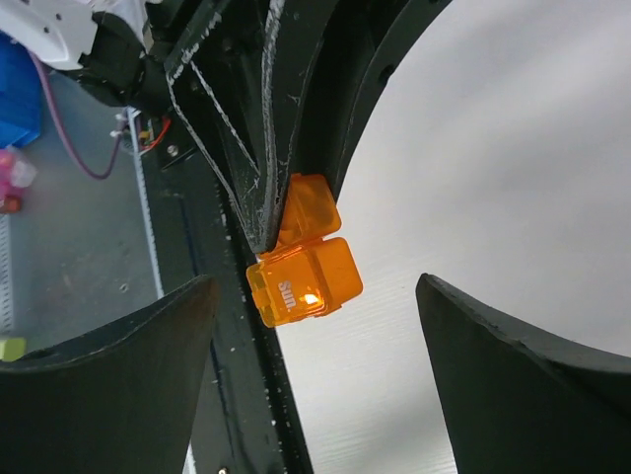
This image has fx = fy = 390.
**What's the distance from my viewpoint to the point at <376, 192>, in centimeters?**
approximately 39.0 centimeters

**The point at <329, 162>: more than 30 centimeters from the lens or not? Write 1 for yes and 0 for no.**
0

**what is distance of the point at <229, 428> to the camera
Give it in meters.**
approximately 0.421 meters

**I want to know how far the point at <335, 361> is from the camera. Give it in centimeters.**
approximately 38.2 centimeters

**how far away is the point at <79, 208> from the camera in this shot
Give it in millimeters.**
approximately 610 millimeters

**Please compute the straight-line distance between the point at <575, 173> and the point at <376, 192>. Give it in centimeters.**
approximately 17.1 centimeters

